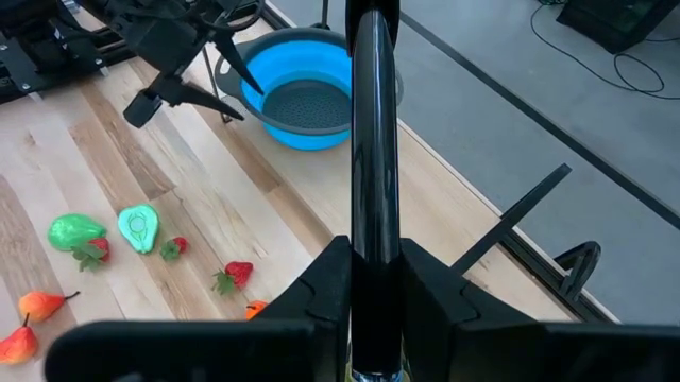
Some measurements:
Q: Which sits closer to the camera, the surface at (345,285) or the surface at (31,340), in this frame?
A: the surface at (345,285)
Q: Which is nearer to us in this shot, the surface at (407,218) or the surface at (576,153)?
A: the surface at (407,218)
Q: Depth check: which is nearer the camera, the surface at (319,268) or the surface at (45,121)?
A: the surface at (319,268)
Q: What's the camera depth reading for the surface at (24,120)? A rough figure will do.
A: 21 in
